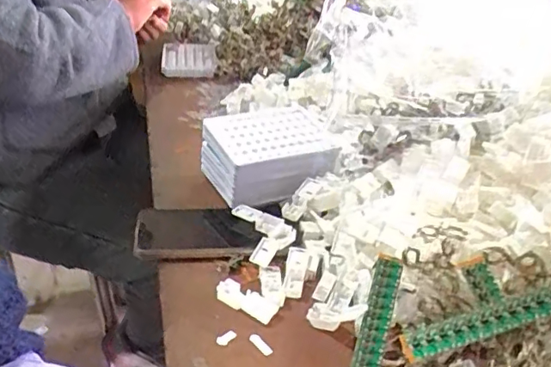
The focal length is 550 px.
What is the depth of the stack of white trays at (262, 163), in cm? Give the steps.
Edge pixels: (200, 155), (338, 155)
Actual span ≈ 15.7 cm
Span in pixels = 338 - 200 = 138 px
Depth = focal length × actual span / span in pixels = 550 × 15.7 / 138 = 62.6 cm
